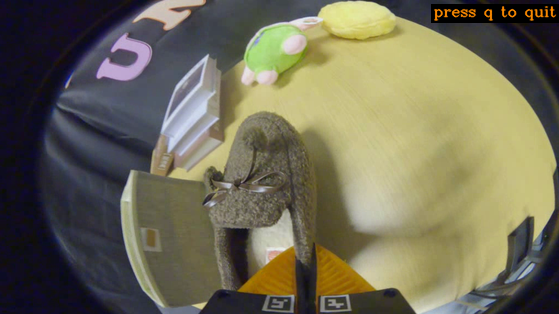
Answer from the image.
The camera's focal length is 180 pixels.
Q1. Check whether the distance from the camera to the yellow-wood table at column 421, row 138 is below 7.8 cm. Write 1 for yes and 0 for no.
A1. 0

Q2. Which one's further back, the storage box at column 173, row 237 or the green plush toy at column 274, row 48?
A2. green plush toy

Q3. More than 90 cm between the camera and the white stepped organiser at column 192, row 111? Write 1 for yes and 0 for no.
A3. 0

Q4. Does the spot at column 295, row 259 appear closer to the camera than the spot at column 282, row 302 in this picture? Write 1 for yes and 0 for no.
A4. 0

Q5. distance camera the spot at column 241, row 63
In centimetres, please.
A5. 53.1

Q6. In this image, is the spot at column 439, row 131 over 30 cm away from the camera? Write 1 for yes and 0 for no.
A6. 0

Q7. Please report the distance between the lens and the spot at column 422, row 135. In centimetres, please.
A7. 18.0

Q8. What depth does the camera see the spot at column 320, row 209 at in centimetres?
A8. 21.7

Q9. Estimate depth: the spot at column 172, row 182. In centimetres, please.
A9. 30.1

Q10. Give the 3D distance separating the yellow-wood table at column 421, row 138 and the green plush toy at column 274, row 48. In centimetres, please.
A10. 29.5

